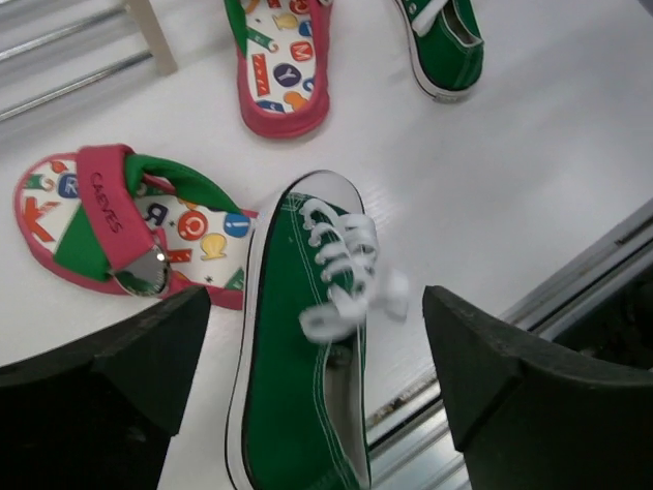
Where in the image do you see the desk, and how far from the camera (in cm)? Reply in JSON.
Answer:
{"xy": [535, 172], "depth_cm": 41.2}

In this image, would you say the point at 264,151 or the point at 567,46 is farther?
the point at 567,46

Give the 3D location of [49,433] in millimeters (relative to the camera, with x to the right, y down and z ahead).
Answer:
(-46, 31, 66)

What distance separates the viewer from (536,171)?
16.26 inches

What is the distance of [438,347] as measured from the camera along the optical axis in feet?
0.430

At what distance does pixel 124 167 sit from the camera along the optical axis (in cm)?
29.8

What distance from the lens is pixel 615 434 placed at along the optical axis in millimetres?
53

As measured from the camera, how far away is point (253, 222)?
33.9 centimetres

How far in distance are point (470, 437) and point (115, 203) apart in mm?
277

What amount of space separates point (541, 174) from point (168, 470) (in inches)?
17.39

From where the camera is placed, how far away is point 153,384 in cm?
10.4

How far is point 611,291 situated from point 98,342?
440 mm

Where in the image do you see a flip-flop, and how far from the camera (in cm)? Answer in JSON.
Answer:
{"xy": [111, 218], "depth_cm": 29.3}

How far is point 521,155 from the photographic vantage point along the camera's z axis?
1.364 ft

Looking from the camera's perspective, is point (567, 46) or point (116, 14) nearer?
point (116, 14)

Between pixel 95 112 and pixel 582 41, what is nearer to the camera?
pixel 95 112

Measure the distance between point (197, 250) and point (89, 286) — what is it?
9.7cm

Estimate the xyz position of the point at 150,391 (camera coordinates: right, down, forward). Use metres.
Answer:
(-0.045, 0.037, 0.103)

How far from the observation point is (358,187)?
39.3 centimetres
